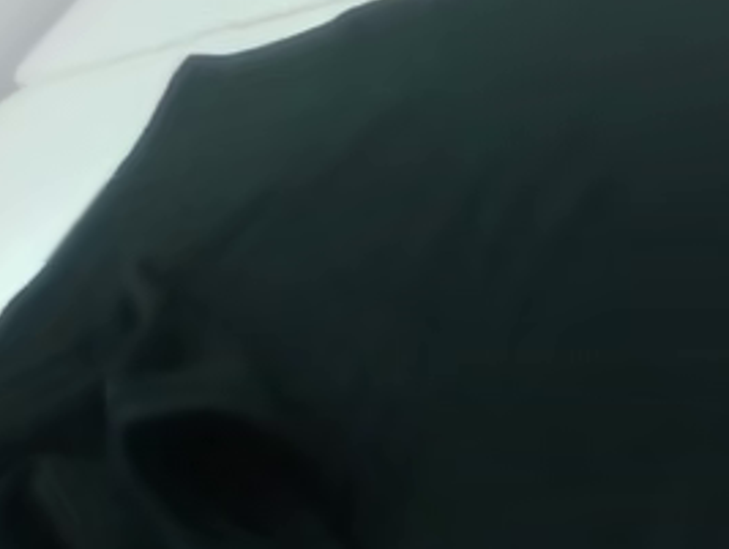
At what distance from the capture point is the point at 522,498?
379 mm

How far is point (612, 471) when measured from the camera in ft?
1.204

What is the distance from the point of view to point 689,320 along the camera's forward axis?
1.256 feet

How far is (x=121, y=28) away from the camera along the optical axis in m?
0.899

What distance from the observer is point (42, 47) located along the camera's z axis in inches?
38.15

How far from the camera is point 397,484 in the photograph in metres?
0.406

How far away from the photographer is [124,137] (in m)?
0.763
